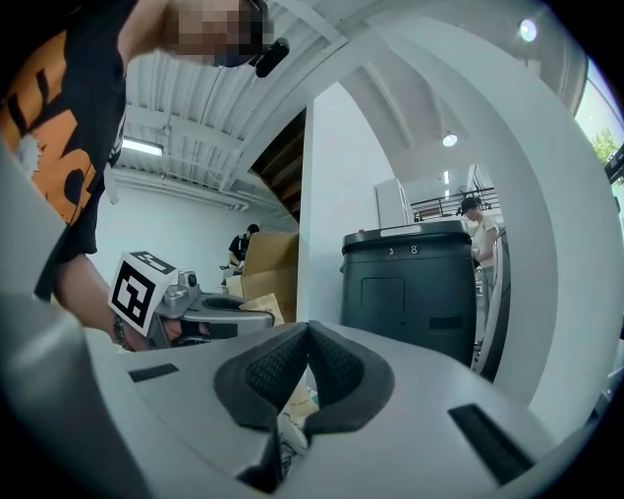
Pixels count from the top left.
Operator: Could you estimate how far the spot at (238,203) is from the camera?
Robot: About 2.91 metres.
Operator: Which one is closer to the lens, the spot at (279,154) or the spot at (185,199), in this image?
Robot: The spot at (279,154).
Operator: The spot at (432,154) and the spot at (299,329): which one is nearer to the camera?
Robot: The spot at (299,329).
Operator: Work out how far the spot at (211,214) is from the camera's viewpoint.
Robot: About 2.84 metres.
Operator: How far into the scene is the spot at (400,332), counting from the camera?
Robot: About 0.43 metres.
